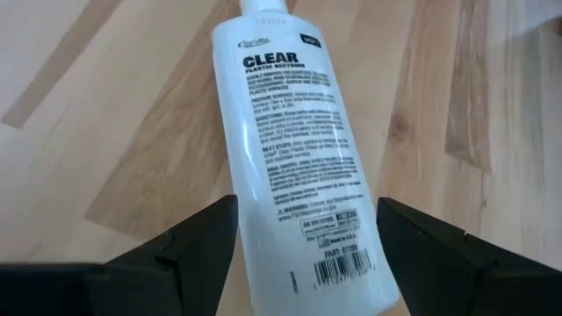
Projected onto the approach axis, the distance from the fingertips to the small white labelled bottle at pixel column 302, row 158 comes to 0.8 in.
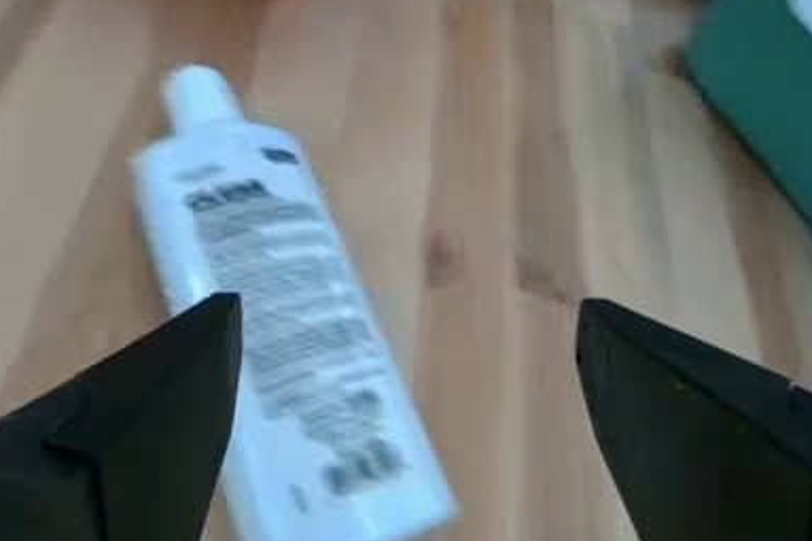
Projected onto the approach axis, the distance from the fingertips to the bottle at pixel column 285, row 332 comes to 3.6 in.
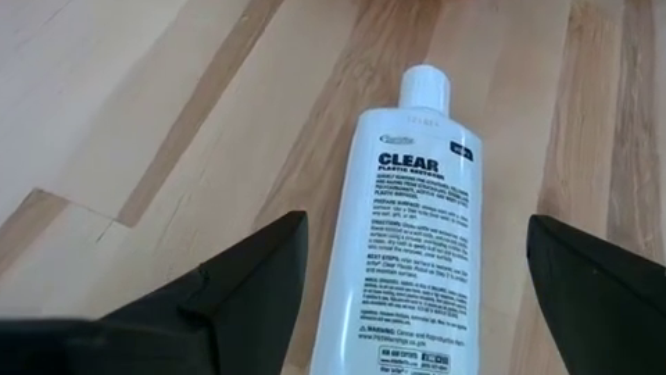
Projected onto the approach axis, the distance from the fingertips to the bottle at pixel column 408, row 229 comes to 2.7 in.
